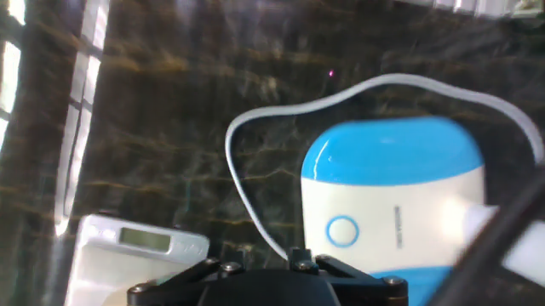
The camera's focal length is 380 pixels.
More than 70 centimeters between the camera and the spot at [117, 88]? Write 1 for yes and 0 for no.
0
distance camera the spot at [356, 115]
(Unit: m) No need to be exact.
It's about 0.34 meters away.
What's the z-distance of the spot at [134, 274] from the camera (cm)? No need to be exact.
Around 32 centimeters.
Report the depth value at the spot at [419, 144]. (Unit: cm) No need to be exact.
Maybe 32 centimeters.
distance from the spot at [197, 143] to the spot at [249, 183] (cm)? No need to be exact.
Around 6 centimeters.
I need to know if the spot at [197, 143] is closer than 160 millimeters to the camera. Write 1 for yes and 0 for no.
0
